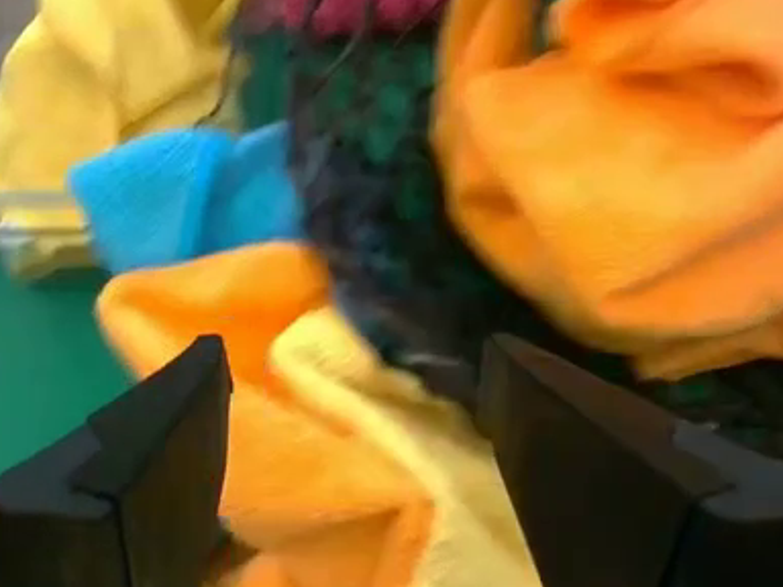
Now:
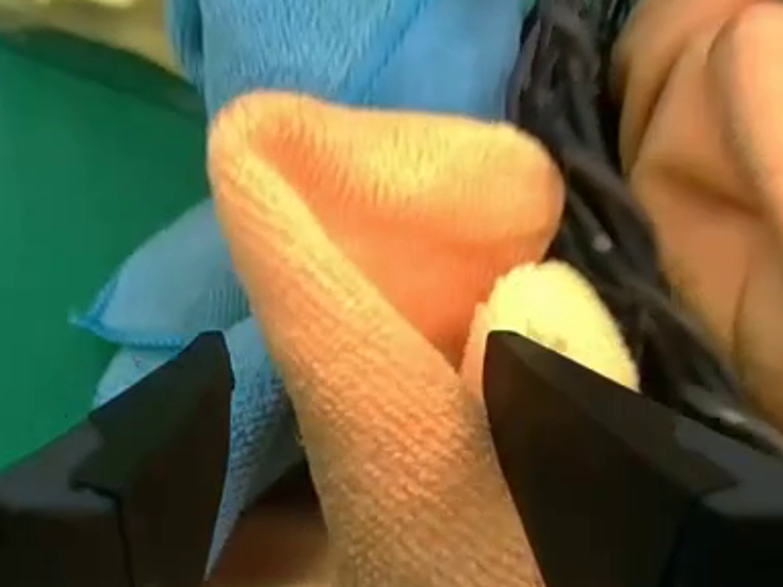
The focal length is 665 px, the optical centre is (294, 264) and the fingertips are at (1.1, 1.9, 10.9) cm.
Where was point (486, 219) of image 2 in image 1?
[265, 300]
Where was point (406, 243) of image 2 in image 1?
[222, 320]
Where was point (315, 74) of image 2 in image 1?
[161, 255]
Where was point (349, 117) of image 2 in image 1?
[173, 270]
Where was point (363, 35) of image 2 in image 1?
[180, 223]
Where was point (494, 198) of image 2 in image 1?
[266, 288]
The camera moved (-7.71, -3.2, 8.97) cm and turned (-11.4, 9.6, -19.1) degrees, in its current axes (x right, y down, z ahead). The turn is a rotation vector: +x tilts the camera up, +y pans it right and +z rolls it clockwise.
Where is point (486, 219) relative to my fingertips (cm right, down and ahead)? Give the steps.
Match in image 1: (265, 300)
Lens distortion: small
With the camera's turn undone = (265, 300) rotated by (11.4, -9.6, 19.1) degrees = (164, 138)
Shift in x = 164 − 486 = -322 px
Pixels from centre = 164 − 294 = -130 px
Depth = (focal length × move right − pixels from centre × move ahead) ÷ shift = (665 × (-7.71) − (-130) × 8.97) ÷ (-322) = (-5127.15 − (-1166.1)) ÷ (-322) = -3961.05 ÷ (-322) = 12.3 cm
Right of the camera = (x − centre x) × depth ÷ focal length = (486 − 294) × 12.3 ÷ 665 = 3.6 cm
Down from the camera = (y − centre y) × depth ÷ focal length = (219 − 264) × 12.3 ÷ 665 = -0.8 cm
From the fingertips = (right, down, depth) − fingertips = (3.6, -0.8, 12.3) − (1.1, 1.9, 10.9) = (2.5, -2.7, 1.4) cm
Is that point where the fingertips would close? no
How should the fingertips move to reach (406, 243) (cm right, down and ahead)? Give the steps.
Match in image 1: (222, 320)
Lens distortion: small
With the camera's turn undone = (222, 320) rotated by (11.4, -9.6, 19.1) degrees = (114, 142)
Shift in x = 114 − 406 = -292 px
Pixels from centre = 114 − 294 = -180 px
Depth = (focal length × move right − pixels from centre × move ahead) ÷ shift = (665 × (-7.71) − (-180) × 8.97) ÷ (-292) = (-5127.15 − (-1614.6)) ÷ (-292) = -3512.55 ÷ (-292) = 12.0 cm
Right of the camera = (x − centre x) × depth ÷ focal length = (406 − 294) × 12.0 ÷ 665 = 2.0 cm
Down from the camera = (y − centre y) × depth ÷ focal length = (243 − 264) × 12.0 ÷ 665 = -0.4 cm
From the fingertips = (right, down, depth) − fingertips = (2.0, -0.4, 12.0) − (1.1, 1.9, 10.9) = (0.9, -2.3, 1.1) cm
Is that point where the fingertips would close? no
